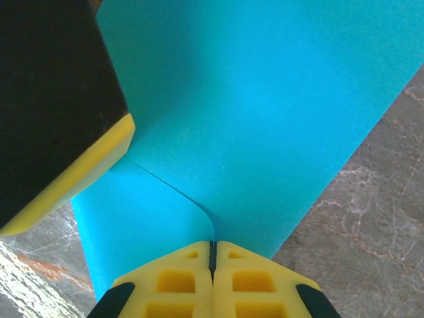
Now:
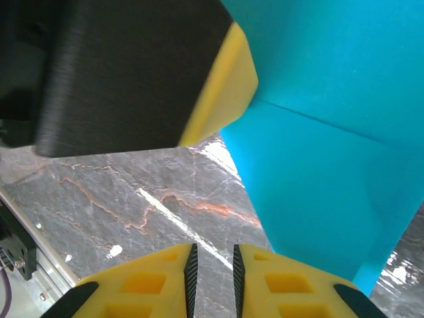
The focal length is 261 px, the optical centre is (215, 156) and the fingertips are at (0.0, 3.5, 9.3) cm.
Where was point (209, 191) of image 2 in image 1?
[37, 245]
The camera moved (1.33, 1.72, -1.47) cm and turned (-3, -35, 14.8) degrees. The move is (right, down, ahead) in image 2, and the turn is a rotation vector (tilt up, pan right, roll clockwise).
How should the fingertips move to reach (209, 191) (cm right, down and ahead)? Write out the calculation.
Match in image 1: (37, 245)
Lens distortion: small
Corrected for the turn = (37, 245) rotated by (3, 35, -14.8) degrees = (239, 234)
Disparity in y = 234 − 191 = 43 px
Pixels from centre = 234 − 156 = 78 px
Depth = (focal length × move down − pixels from centre × move ahead) ÷ disparity = (261 × 1.72 − 78 × (-1.47)) ÷ 43 = (448.92 − (-114.66)) ÷ 43 = 563.58 ÷ 43 = 13.1 cm
Right of the camera = (x − centre x) × depth ÷ focal length = (209 − 215) × 13.1 ÷ 261 = -0.3 cm
Down from the camera = (y − centre y) × depth ÷ focal length = (191 − 156) × 13.1 ÷ 261 = 1.8 cm
From the fingertips = (right, down, depth) − fingertips = (-0.3, 1.8, 13.1) − (0.0, 3.5, 9.3) = (-0.3, -1.7, 3.8) cm
Is that point where the fingertips would close? no
